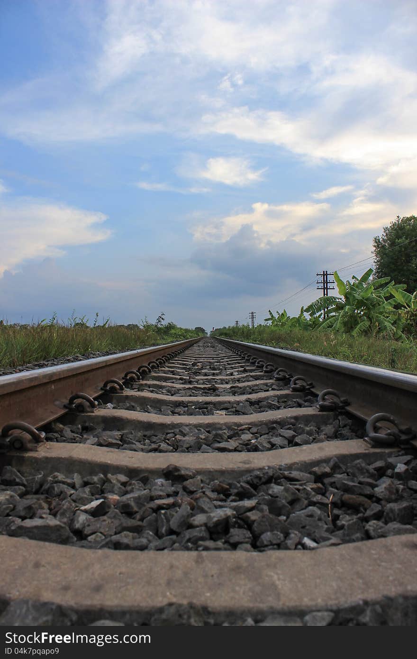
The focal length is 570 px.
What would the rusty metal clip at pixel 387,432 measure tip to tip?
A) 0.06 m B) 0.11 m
B
